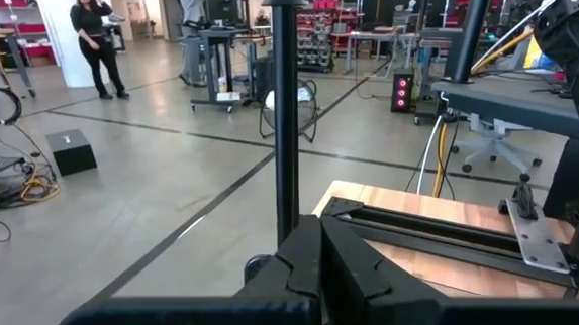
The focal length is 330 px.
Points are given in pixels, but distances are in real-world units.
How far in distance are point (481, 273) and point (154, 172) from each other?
259.9 cm

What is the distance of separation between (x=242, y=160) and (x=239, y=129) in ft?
2.574

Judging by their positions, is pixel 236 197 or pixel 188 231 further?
pixel 236 197

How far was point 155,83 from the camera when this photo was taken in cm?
536.9

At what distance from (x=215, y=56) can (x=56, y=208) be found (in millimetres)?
2424

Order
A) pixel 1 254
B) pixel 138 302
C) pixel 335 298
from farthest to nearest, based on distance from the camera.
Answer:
1. pixel 1 254
2. pixel 335 298
3. pixel 138 302

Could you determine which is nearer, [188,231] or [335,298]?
[335,298]

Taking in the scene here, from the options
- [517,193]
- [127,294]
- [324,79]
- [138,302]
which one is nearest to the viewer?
[138,302]

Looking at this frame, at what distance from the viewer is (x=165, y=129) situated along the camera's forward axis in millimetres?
3546

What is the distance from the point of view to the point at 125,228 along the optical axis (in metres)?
1.977

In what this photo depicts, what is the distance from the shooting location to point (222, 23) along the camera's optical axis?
366.6 cm

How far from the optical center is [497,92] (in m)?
0.810

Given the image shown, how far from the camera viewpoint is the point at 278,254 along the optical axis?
0.247 ft

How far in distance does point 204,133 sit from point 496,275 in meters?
3.244

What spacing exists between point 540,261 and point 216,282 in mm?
1404

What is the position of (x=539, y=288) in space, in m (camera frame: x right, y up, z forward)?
(0.326, -0.165, 0.418)

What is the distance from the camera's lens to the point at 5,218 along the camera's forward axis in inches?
81.58

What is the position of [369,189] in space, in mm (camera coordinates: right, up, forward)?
(161, -54, 661)

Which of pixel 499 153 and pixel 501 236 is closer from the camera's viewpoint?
pixel 501 236

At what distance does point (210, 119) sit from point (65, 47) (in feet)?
9.074

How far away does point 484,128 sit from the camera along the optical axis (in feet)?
8.843

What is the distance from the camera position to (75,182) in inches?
98.54

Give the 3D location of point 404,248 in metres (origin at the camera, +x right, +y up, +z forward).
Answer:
(0.176, -0.132, 0.495)
